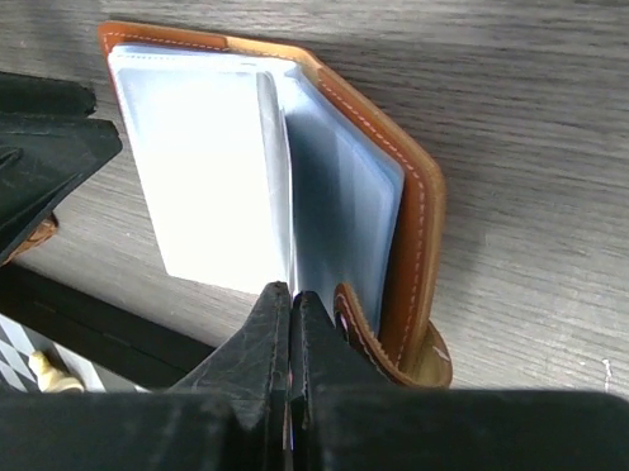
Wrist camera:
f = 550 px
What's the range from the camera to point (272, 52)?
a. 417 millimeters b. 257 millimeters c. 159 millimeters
c.
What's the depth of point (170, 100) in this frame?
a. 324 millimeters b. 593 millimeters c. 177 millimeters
c.
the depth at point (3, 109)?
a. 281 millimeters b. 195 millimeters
b.
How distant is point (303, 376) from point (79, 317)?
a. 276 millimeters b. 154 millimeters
a.
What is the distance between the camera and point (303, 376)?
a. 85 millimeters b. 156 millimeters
a.
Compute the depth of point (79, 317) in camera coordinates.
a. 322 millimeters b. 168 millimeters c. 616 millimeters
a.
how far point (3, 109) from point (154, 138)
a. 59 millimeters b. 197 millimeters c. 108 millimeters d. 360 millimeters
a.
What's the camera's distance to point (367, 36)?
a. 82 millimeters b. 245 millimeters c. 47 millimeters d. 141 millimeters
d.
